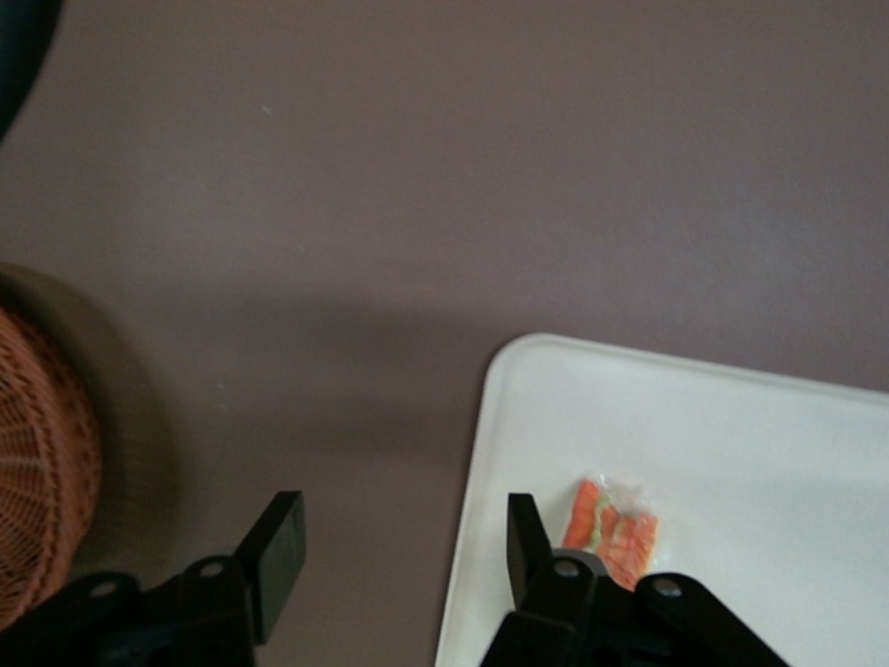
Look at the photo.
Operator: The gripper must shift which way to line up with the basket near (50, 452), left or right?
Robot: left
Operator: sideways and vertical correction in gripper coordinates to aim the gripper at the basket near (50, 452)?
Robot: 0.23m to the left, then 0.04m down
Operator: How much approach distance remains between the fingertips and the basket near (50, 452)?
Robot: about 0.15m
